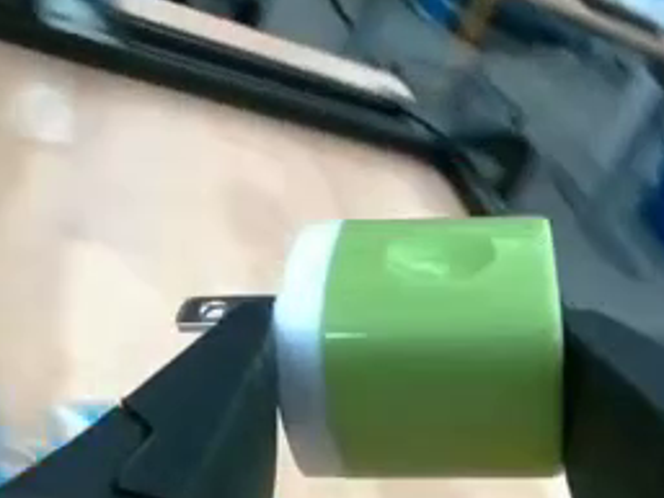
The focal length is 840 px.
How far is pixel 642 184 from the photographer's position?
11.171 feet

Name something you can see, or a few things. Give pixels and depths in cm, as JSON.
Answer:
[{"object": "small green-and-white block", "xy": [422, 344], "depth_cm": 9.3}]

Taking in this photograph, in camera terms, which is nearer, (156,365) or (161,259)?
(156,365)

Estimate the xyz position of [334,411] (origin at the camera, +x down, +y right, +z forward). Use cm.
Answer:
(1.8, 0.0, 9.6)

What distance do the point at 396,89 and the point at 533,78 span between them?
11.697 ft

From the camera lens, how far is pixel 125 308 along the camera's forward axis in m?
0.396

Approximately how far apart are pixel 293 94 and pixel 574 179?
302.3cm

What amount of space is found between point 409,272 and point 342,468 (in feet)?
0.080

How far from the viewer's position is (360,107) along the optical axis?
0.695 meters

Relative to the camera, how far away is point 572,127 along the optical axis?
12.640 ft

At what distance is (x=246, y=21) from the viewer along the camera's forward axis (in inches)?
91.21

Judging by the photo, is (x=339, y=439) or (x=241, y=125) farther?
(x=241, y=125)

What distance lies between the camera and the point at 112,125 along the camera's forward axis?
1.735ft

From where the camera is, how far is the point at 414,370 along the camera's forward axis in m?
0.093

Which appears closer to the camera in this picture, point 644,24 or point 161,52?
point 161,52

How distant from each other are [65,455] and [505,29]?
3287mm

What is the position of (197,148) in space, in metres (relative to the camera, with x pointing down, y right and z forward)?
(-0.067, -0.089, 0.552)

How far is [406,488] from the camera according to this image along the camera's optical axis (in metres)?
0.378
